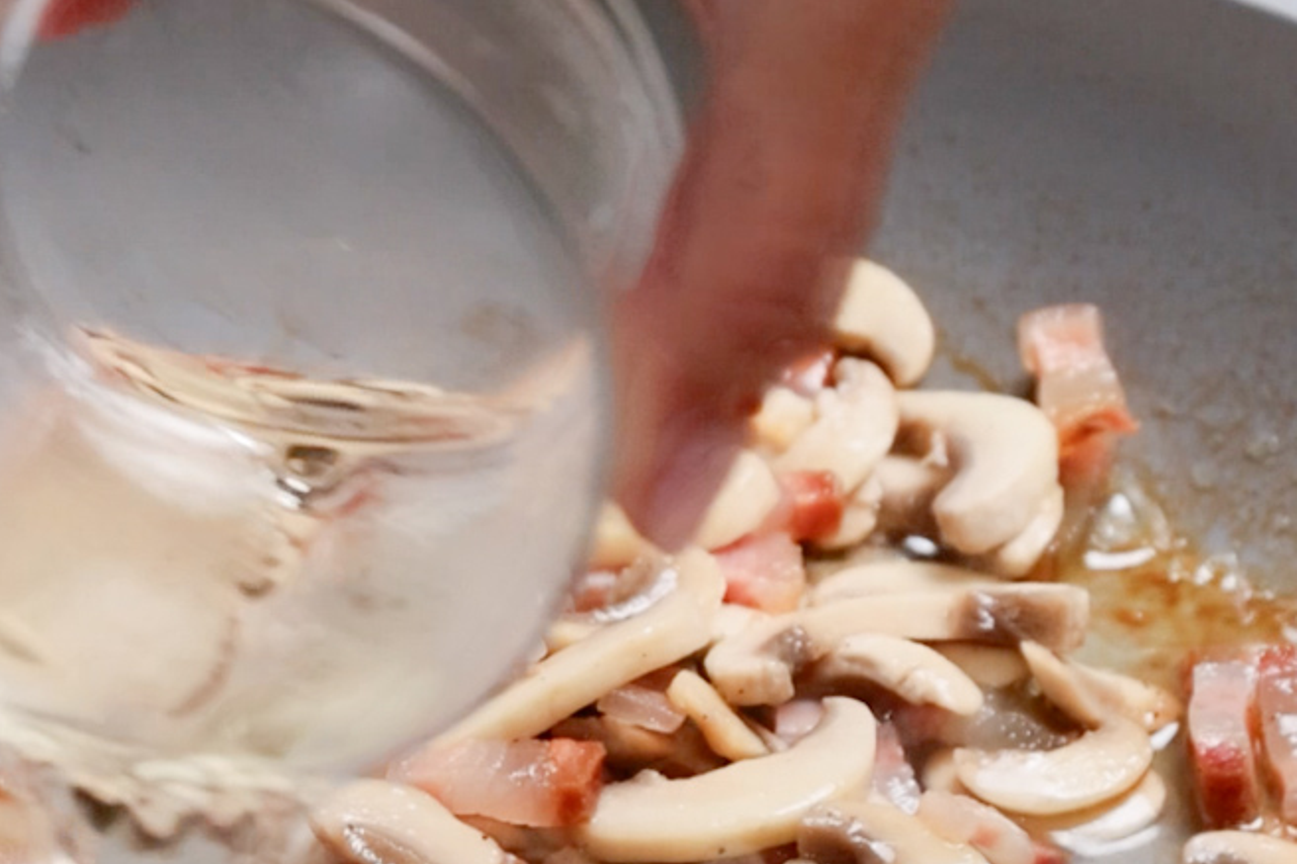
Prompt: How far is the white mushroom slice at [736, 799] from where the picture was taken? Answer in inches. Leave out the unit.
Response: 14.4

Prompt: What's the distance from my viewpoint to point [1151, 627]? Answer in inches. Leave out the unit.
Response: 16.1

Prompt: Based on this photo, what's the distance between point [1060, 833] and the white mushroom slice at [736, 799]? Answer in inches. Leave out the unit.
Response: 1.8

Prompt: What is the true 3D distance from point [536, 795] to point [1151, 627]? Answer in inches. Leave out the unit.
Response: 4.0

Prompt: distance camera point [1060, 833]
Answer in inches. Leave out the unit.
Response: 15.0

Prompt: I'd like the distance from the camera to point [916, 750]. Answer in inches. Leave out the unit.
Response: 15.4

